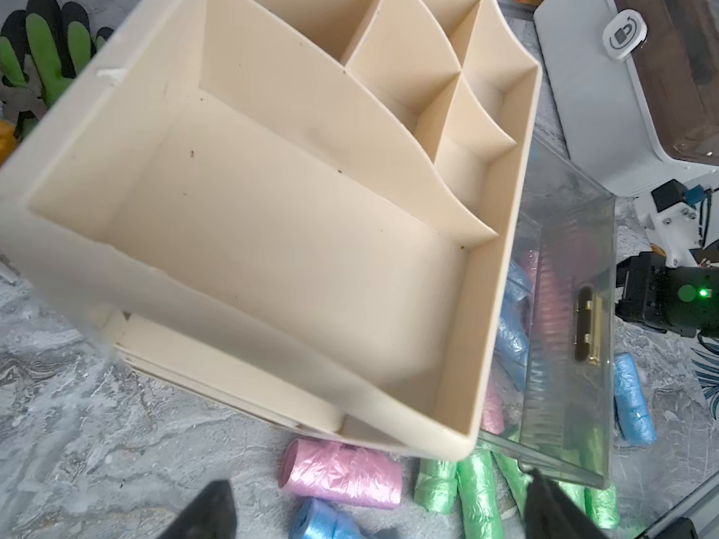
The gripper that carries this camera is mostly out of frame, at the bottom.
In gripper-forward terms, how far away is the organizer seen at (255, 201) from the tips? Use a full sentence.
The gripper's remaining advance to be level with the organizer seen at (255, 201) is 9.9 centimeters.
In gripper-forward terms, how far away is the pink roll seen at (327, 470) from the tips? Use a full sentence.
The gripper's remaining advance to be level with the pink roll seen at (327, 470) is 18.2 centimeters.
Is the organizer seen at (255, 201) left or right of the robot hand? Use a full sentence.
Measured against the claw, the organizer seen at (255, 201) lies left.
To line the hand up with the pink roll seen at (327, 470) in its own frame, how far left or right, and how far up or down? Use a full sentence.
The alignment correction needed for the pink roll seen at (327, 470) in the gripper frame is 4.7 centimeters to the left and 21.6 centimeters down.
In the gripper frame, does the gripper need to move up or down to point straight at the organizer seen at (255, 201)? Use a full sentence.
For pointing at the organizer seen at (255, 201), the required vertical shift in the gripper's own frame is up.
